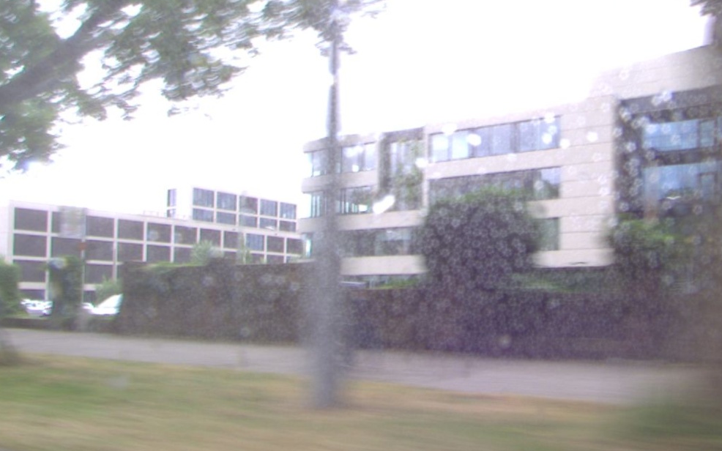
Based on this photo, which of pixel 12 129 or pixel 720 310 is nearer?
pixel 720 310

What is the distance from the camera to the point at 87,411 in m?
9.02

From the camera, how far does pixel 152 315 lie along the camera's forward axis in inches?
1033

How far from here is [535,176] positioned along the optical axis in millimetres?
55162

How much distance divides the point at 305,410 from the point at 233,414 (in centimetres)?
94

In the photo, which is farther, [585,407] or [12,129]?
[12,129]

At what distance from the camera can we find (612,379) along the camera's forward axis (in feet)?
39.1

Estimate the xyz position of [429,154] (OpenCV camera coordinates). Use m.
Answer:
(5.97, -5.84, 61.84)

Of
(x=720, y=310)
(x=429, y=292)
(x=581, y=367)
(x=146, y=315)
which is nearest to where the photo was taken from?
(x=720, y=310)

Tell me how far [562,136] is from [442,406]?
155 ft

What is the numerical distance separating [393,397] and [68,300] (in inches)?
907

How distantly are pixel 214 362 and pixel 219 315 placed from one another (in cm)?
766

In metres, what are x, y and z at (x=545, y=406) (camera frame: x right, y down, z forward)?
(2.45, 2.33, 9.26)

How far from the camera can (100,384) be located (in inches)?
456

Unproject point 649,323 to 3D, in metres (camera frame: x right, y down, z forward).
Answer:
(6.10, 1.98, 14.48)

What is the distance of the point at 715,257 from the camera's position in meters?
5.81

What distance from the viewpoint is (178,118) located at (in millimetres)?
23490

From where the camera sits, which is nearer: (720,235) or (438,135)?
(720,235)

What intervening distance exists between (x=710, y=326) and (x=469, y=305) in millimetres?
11807

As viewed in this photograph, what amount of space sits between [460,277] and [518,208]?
2.20 metres

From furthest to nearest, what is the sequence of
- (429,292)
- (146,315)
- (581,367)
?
(146,315) → (429,292) → (581,367)

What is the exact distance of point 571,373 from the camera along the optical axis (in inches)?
511

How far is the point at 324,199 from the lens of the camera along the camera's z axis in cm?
922
